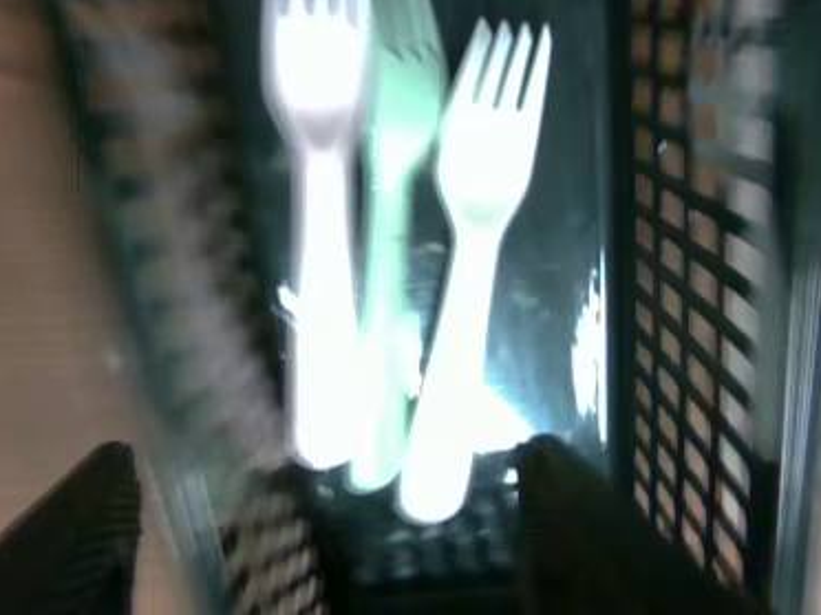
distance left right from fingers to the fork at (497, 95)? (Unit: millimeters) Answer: 38 millimeters to the right to line up with the fork at (497, 95).
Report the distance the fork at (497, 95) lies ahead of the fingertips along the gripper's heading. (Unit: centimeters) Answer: 11.1 centimeters more.
